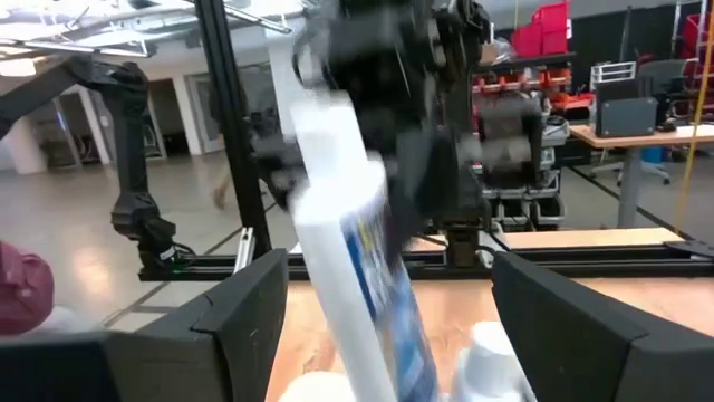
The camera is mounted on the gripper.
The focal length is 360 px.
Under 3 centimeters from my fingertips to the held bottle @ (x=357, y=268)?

yes

